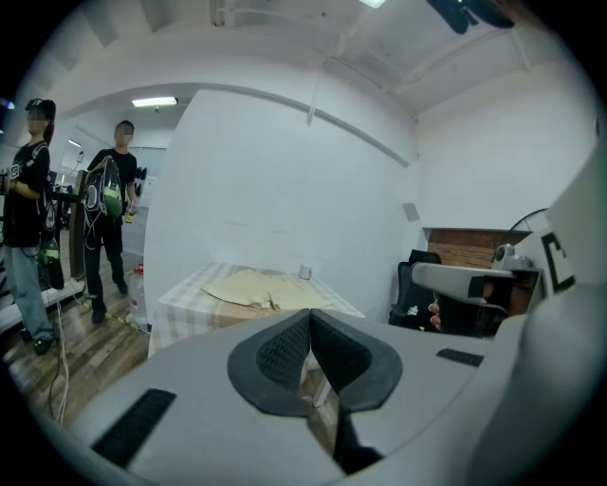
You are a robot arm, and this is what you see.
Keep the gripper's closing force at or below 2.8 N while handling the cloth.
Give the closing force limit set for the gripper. 2.8 N
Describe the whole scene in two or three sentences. A fisheye view shows a room with white walls and a table covered by a checkered cloth, on which a pale yellow piece of fabric lies. Two people in dark tops stand on the left on a wood-look floor, and a black office chair and white equipment are on the right. A gripper with dark, textured jaws is in the foreground.
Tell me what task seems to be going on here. The robot seems to be getting ready to handle or fold the pale yellow cloth on the table.
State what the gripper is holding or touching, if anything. Nothing; it appears empty
Find the depth of the pants near (251, 286). (in mm) Format: JSON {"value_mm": 665}
Determine the distance from point (335, 247) to the pants near (251, 286). (in mm) Format: JSON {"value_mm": 729}
